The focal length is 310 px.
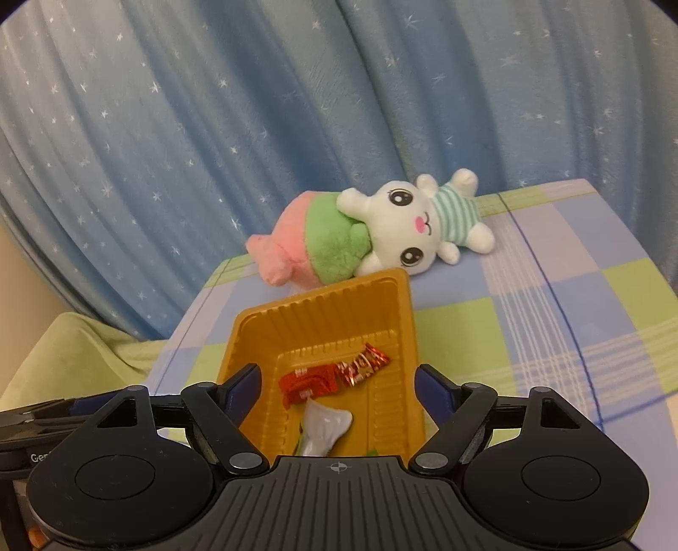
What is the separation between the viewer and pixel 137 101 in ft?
1.63

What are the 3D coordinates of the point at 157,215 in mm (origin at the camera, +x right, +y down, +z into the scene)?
(-477, -204, 724)

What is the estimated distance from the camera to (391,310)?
34.1 centimetres

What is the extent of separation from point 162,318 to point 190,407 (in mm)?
1179

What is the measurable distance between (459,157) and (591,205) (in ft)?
0.92

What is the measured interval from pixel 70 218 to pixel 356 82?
3.339ft

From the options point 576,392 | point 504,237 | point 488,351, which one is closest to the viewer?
point 576,392

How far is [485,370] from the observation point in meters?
0.28

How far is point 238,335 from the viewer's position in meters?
0.36

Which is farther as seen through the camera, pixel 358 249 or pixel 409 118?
pixel 409 118

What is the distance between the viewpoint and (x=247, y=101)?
1.687 ft

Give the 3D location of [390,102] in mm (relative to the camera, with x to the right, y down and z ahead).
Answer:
(88, -320, 458)

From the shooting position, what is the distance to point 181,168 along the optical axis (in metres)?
0.61

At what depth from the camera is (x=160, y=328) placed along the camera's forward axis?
3.617ft

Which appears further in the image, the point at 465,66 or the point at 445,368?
the point at 465,66

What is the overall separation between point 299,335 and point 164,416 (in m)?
0.30

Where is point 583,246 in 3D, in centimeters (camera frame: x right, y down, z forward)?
(31.4, -6.0, 31.3)

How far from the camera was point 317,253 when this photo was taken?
1.295ft

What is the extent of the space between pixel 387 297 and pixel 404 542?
304 millimetres

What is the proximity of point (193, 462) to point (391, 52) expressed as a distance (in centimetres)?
54.9

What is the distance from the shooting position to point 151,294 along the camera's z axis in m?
1.00

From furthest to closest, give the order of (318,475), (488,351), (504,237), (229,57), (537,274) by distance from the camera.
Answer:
1. (229,57)
2. (504,237)
3. (537,274)
4. (488,351)
5. (318,475)

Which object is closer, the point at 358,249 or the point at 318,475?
the point at 318,475
